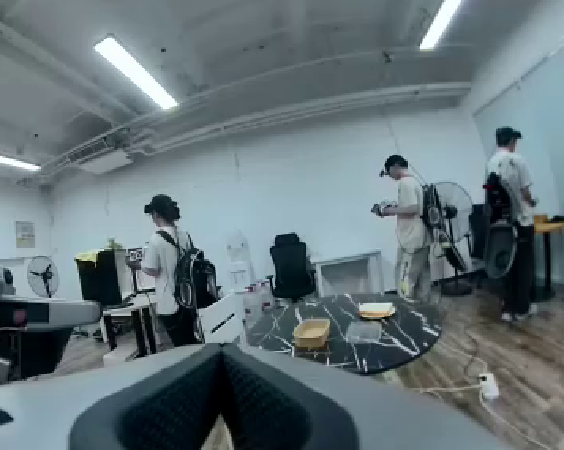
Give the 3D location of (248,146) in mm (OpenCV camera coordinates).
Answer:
(-486, -1240, 3633)

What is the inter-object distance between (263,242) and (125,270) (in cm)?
206.3

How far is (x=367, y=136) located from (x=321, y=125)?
698 millimetres

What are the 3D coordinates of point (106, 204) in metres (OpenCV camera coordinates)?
(-3.276, -0.426, 3.720)

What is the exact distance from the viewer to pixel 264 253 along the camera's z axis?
3.500 m

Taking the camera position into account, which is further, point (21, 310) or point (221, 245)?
point (221, 245)

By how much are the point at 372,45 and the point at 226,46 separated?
2211mm

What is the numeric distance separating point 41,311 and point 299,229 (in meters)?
3.385

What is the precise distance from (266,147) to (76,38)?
9.530 feet

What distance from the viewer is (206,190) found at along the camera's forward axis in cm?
361.6

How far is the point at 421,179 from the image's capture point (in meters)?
3.421

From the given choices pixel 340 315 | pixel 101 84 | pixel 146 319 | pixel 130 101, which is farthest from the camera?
pixel 130 101

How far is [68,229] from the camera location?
3.749 metres

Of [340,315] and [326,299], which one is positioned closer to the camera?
[340,315]

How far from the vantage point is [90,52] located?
1883 mm

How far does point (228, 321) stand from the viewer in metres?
1.168

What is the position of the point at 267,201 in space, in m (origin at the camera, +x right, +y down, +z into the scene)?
(-0.204, -0.352, 3.554)

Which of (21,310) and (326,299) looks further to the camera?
(326,299)

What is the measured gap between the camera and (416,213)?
7.089 feet

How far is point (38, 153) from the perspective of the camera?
114.59 inches

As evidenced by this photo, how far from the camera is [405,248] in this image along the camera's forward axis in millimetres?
2228

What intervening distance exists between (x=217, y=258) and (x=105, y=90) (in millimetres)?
2911

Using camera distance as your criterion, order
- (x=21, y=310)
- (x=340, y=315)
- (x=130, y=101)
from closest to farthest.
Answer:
(x=21, y=310), (x=340, y=315), (x=130, y=101)
